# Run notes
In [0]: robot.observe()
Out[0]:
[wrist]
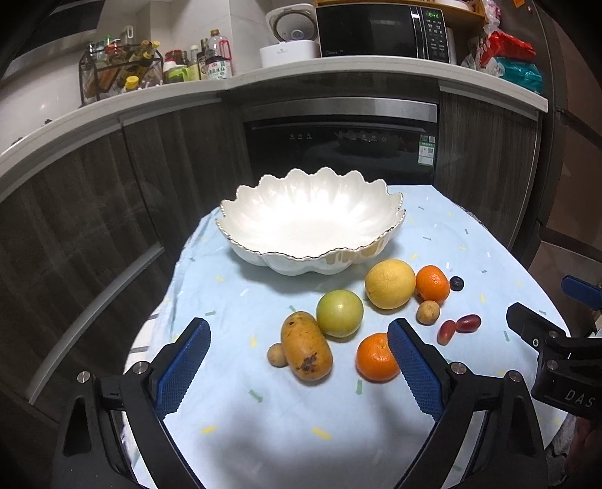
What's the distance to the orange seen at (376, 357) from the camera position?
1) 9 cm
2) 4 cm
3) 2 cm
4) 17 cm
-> 4
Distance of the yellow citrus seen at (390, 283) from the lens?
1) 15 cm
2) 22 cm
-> 2
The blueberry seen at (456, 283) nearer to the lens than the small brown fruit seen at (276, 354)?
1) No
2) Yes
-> 1
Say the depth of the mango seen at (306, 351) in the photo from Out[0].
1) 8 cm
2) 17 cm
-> 2
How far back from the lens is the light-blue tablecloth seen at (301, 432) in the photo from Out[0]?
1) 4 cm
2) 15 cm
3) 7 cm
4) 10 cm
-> 2
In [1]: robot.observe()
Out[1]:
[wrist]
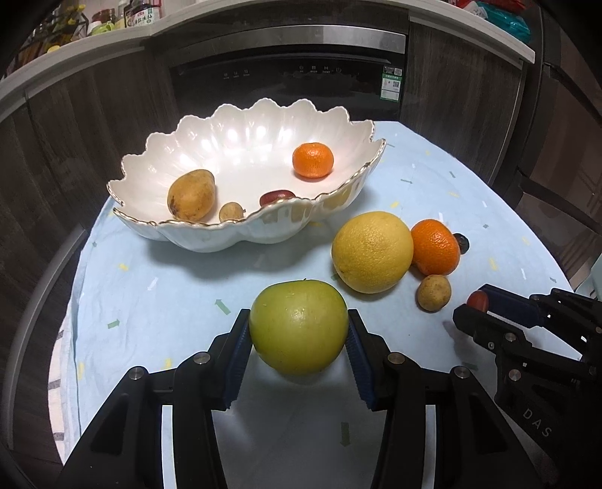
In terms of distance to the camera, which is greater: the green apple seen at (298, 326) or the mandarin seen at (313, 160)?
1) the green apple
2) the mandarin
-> 2
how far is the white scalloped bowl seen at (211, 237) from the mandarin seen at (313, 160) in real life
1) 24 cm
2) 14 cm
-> 2
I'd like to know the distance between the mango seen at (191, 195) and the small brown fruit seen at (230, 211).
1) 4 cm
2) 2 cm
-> 1
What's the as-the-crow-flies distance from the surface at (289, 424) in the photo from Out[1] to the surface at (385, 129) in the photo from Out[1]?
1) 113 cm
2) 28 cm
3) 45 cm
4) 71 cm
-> 3
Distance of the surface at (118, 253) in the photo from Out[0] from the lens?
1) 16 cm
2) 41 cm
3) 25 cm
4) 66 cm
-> 2
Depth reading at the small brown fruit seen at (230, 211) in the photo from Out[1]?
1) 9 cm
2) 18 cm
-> 2
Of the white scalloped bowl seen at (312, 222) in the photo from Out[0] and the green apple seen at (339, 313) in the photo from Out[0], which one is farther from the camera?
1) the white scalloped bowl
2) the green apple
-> 1
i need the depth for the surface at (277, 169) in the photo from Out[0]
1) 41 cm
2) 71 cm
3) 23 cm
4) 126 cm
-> 2
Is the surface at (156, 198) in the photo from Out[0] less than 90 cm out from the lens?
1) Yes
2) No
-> 1
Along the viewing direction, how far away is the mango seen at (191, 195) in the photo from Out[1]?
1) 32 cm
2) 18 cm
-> 2
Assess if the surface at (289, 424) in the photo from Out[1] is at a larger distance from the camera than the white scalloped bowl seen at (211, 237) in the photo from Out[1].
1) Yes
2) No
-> 2
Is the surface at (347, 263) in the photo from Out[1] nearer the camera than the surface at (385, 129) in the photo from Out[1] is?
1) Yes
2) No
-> 1
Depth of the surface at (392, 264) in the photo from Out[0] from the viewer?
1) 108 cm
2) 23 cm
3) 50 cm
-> 2
